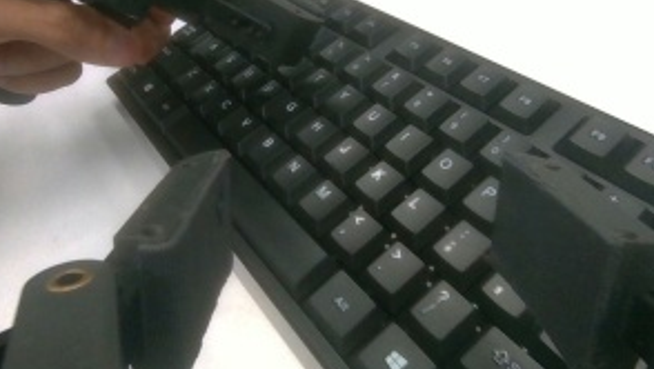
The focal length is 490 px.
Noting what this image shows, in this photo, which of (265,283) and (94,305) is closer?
(94,305)

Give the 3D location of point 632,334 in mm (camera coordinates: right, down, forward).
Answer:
(43, 21, 71)

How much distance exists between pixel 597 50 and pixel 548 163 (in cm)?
15.8

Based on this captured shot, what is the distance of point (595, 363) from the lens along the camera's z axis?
0.073 m

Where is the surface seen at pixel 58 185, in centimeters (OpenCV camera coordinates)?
(-13.9, 0.0, 24.8)

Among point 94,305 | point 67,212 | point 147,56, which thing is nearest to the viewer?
point 94,305

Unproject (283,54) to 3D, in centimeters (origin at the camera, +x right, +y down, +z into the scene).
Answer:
(-1.7, -5.2, 19.1)

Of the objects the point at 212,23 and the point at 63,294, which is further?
the point at 212,23

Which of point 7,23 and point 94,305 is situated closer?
point 94,305

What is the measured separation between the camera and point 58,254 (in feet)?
0.718

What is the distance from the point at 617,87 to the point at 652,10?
0.185 ft

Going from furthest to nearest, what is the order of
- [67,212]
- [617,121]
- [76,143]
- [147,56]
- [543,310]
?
1. [76,143]
2. [67,212]
3. [147,56]
4. [617,121]
5. [543,310]

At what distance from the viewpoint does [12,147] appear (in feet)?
0.913

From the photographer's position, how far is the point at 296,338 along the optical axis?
6.59 inches

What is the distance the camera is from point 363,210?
176 mm

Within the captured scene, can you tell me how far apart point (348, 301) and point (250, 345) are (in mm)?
44

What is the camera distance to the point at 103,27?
0.582ft

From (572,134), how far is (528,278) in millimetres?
99

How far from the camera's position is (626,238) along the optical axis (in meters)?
0.068

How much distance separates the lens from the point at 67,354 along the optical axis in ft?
0.176

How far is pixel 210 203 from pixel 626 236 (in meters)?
0.064

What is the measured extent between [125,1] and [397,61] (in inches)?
4.47

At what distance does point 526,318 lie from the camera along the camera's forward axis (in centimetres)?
13.3
